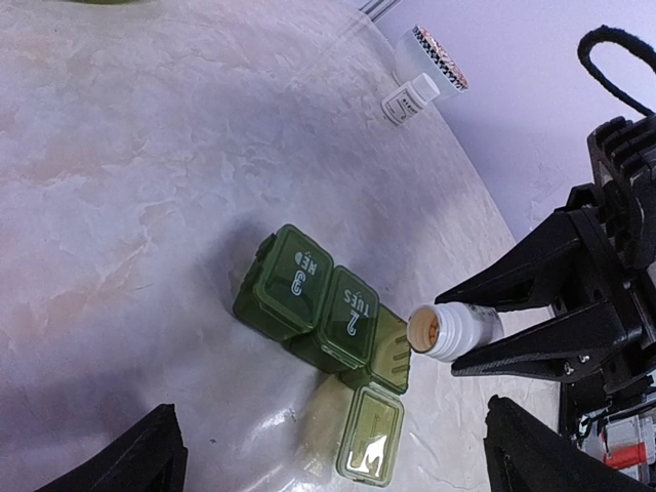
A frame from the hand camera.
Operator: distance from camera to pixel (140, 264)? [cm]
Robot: Around 11.9 centimeters.
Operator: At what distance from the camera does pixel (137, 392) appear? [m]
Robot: Around 0.099 meters.
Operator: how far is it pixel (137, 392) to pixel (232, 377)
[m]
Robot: Around 0.037 meters.
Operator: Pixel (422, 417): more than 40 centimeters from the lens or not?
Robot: No.
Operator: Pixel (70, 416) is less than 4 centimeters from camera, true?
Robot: No.
